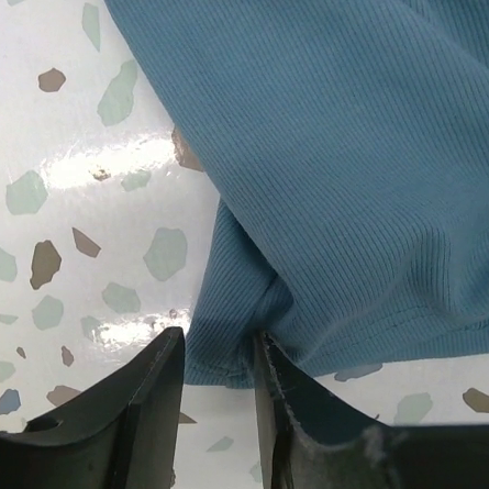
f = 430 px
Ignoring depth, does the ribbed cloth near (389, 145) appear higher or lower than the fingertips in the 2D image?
Higher.

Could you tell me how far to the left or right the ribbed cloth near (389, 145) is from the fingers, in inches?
2.2 inches to the right.

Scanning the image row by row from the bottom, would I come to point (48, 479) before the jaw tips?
Yes.

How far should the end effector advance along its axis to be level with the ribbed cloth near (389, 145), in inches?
1.5 inches.

